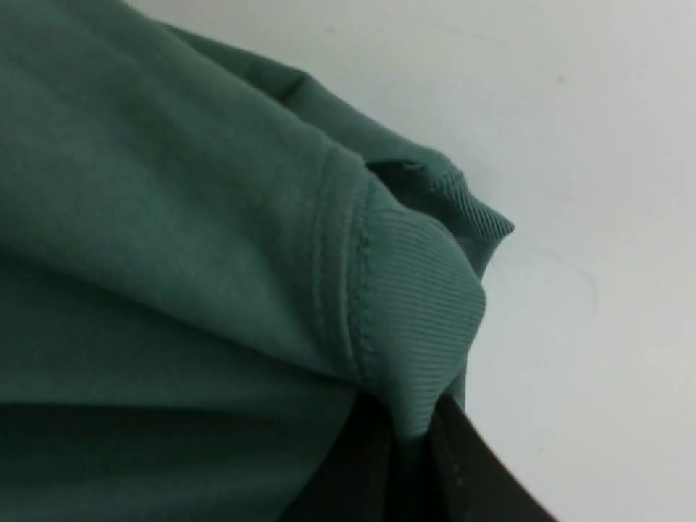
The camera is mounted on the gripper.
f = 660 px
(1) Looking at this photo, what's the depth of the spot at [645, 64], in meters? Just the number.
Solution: 0.152
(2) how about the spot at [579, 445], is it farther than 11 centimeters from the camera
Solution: Yep
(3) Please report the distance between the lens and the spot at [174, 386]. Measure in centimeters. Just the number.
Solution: 14.1
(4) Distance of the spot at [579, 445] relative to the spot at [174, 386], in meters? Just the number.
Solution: 0.124
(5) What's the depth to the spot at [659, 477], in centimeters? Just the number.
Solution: 20.0
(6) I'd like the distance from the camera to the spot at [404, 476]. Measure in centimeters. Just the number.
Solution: 9.9
